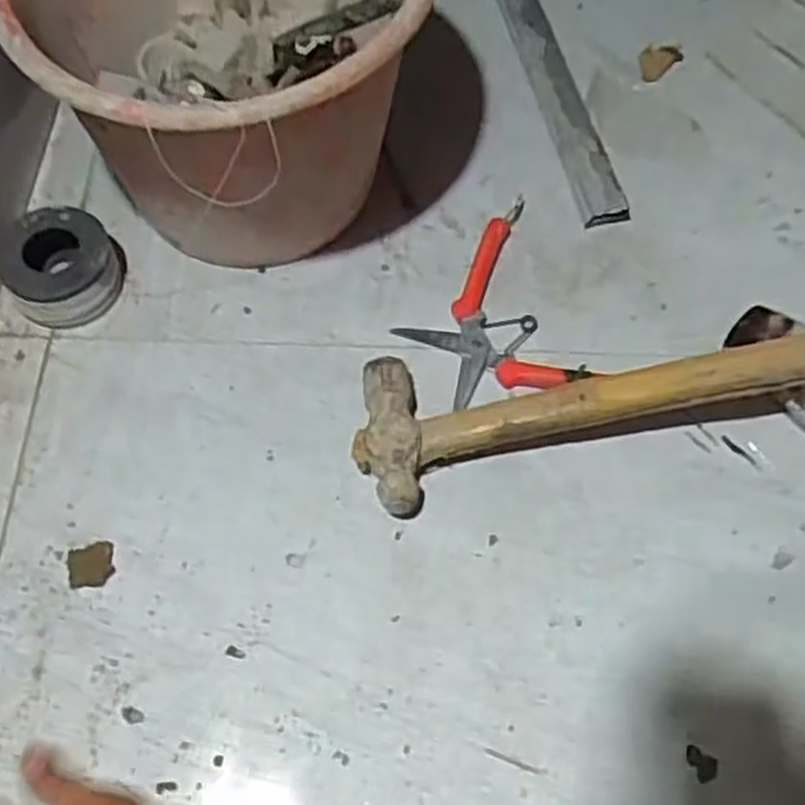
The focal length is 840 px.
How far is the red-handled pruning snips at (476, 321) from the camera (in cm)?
63.8
